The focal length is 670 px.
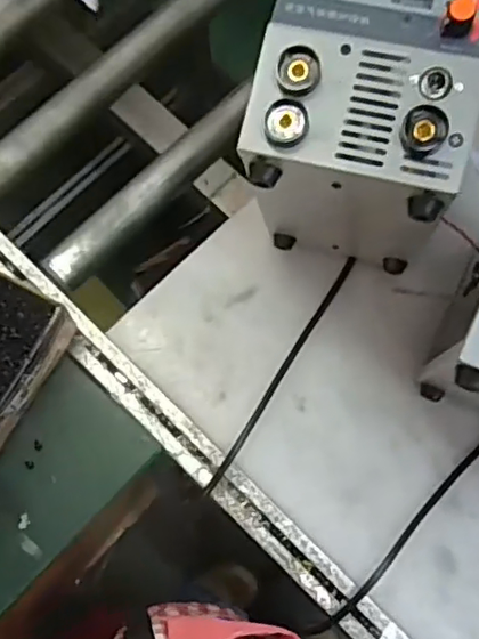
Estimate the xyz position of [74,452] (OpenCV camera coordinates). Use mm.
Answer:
(-167, 136, 662)

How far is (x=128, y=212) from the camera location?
0.777 meters

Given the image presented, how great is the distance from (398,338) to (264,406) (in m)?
0.160

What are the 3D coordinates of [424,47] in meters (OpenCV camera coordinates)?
(0.127, -0.184, 0.484)

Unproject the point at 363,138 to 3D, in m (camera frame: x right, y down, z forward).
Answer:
(0.085, -0.122, 0.480)

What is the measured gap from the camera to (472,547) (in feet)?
2.126

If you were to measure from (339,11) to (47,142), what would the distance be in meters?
0.445

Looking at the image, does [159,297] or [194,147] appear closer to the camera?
[159,297]

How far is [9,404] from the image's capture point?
631mm

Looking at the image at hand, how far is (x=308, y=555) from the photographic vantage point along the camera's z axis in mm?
644

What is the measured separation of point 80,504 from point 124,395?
122 millimetres

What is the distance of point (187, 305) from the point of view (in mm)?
725

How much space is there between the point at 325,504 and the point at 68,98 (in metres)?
0.569

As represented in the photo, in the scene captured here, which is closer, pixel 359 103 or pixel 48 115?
pixel 359 103

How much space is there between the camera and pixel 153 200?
79.0 cm

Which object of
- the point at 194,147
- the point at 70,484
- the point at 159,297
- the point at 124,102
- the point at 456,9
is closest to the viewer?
the point at 456,9

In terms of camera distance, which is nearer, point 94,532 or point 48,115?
point 48,115

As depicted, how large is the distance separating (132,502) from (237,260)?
2.267 feet

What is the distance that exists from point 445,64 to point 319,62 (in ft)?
0.276

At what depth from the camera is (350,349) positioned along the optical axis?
2.347 ft

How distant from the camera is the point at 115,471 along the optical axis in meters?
0.663

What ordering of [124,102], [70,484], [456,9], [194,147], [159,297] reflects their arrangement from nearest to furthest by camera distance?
1. [456,9]
2. [70,484]
3. [159,297]
4. [194,147]
5. [124,102]

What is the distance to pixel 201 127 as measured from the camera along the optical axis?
2.678 ft
